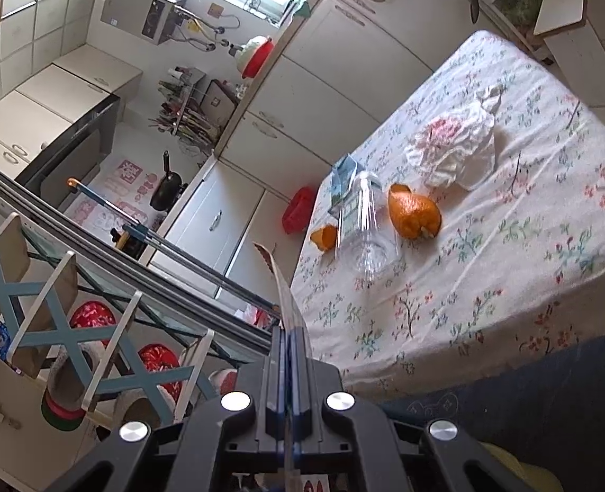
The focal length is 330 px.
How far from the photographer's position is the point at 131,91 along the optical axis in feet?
6.508

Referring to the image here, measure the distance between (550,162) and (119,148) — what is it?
2488 mm

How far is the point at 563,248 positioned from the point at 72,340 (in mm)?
648

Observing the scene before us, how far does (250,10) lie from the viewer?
5.143 ft

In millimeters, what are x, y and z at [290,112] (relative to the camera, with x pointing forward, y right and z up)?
(1495, -52, 650)

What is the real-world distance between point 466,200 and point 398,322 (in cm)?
12.9

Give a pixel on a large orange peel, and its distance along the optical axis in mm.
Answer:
[412, 215], 305 mm

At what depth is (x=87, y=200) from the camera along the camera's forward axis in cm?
176.8

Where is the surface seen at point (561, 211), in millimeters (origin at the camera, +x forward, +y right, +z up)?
(168, 176, 25)

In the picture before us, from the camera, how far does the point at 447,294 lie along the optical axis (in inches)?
9.43

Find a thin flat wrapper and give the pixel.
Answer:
(279, 274)

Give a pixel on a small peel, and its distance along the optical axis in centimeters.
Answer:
(324, 236), 50.0 centimeters

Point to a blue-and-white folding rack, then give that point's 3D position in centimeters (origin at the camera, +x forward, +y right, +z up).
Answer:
(66,327), at (44.4, -40.9, -13.9)

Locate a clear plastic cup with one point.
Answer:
(368, 231)

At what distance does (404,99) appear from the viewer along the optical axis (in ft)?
4.280

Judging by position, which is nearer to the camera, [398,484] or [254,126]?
[398,484]

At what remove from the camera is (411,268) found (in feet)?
0.999

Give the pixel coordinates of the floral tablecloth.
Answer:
[552,274]

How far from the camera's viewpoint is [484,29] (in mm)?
934

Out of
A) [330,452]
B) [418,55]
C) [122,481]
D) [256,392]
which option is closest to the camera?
[122,481]

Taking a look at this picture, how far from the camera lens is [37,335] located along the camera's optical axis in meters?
0.402

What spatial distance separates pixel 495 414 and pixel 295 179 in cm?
154.3

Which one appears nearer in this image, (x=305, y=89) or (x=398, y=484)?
(x=398, y=484)
